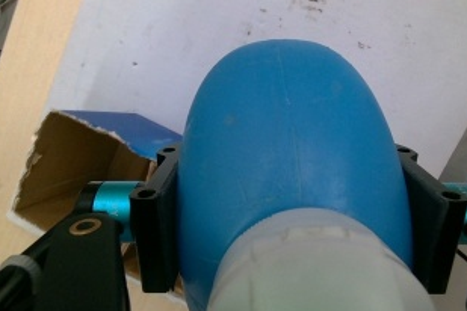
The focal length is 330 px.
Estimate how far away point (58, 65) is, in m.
0.438
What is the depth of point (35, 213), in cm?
28.8
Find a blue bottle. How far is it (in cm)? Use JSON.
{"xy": [289, 150], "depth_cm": 7.8}
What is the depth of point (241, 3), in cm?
39.9
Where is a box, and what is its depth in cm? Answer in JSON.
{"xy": [76, 160], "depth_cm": 34.2}
